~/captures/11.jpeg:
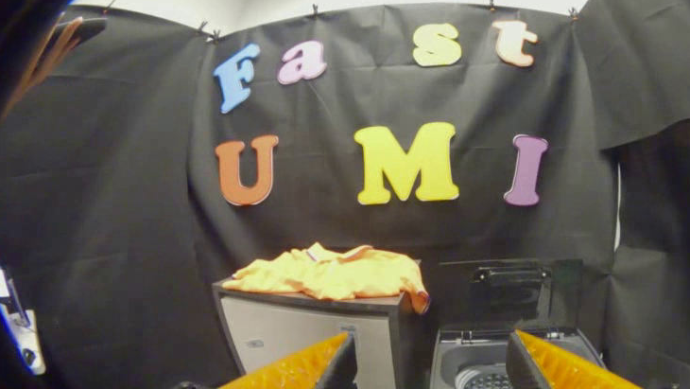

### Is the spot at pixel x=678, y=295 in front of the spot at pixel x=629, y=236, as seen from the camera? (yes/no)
Yes

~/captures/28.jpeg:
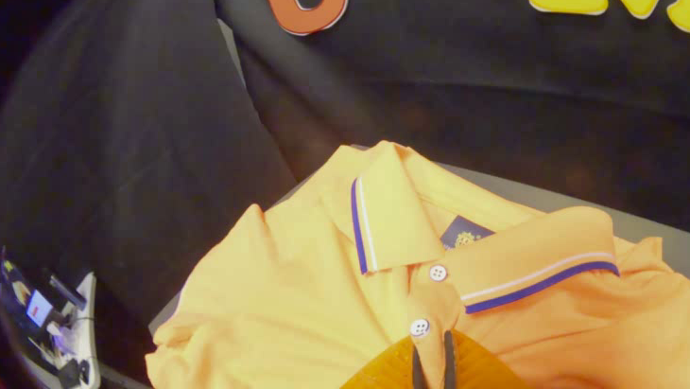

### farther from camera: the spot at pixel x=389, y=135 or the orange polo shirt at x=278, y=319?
The spot at pixel x=389, y=135

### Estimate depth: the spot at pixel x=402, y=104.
Approx. 0.659 m

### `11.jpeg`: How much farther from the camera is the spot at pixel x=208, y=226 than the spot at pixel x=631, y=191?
Approx. 0.637 m

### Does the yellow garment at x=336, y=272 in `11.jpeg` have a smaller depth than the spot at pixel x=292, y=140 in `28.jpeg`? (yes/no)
Yes

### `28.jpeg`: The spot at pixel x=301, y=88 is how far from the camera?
Approx. 0.819 m

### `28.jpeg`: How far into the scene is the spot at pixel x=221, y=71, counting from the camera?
Approx. 0.827 m

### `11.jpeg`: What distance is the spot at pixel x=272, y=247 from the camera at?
Approx. 1.247 m

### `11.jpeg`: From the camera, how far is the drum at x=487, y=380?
Approx. 0.491 m

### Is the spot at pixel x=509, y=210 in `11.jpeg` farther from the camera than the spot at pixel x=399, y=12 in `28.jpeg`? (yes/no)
Yes

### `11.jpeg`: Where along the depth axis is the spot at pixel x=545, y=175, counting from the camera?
Approx. 0.916 m

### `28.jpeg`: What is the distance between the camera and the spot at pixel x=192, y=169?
Approx. 0.865 m

